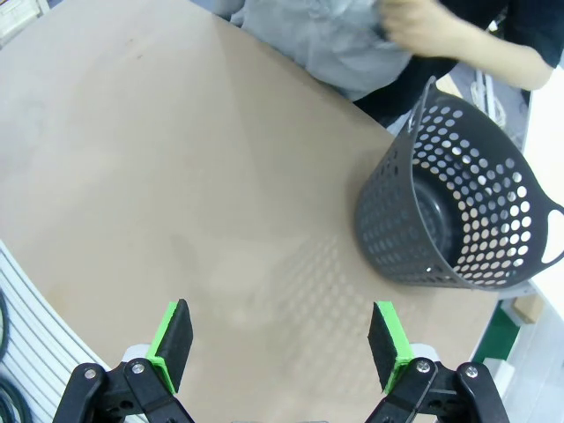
How far is the spot at (x=327, y=309) from where the picture was taken?
44.7cm.
What's the z-distance of the spot at (x=484, y=374) from the camera?
8.2cm.
Quick one: depth of the spot at (x=247, y=377)?
40.1cm.
which of the spot at (x=451, y=238) and the spot at (x=31, y=208) does the camera see from farther away
The spot at (x=451, y=238).
What's the camera's distance to the spot at (x=127, y=270)?
40.8cm.
How far is the spot at (x=221, y=16) from me, looking through this camera?
57.4cm.
What's the as-the-crow-flies distance from the spot at (x=247, y=377) to the spot at (x=327, y=309)?
15.0cm.
